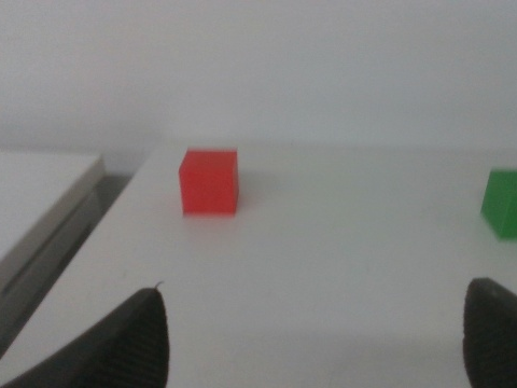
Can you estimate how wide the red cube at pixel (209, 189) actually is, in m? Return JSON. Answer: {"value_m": 0.055}
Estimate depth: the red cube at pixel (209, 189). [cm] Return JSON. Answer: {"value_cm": 47.7}
